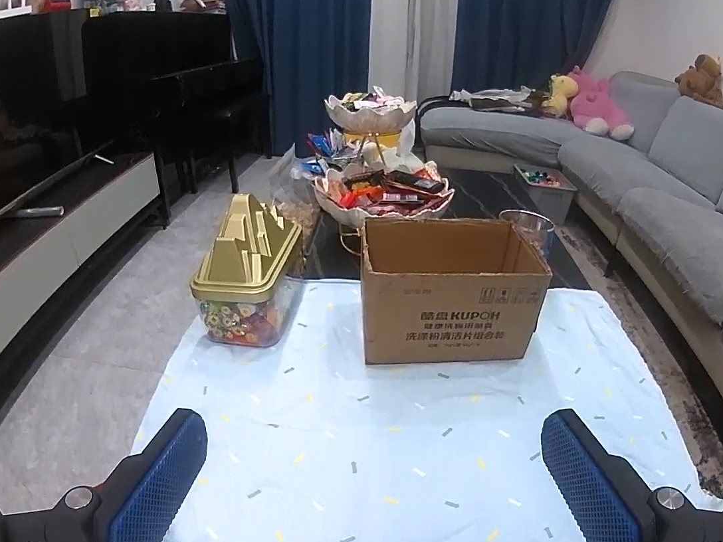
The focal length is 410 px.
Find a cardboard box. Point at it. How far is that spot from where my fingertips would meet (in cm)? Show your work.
Where the fingertips would meet: pixel (373, 402), depth ≈ 13.1 cm
Cardboard box: pixel (446, 289), depth ≈ 47.8 cm
Ahead = object depth - fingertip depth = 47.8 - 13.1 = 34.7 cm
Right of the fingertips ≈ 8.6 cm
Down from the fingertips ≈ -4.2 cm
Straight-line distance = sqrt(ahead^2 + right^2 + down^2) = sqrt(34.7^2 + 8.6^2 + (-4.2)^2) = 36.0 cm
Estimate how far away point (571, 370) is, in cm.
54.3
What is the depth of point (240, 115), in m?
2.087
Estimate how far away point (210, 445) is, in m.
0.430
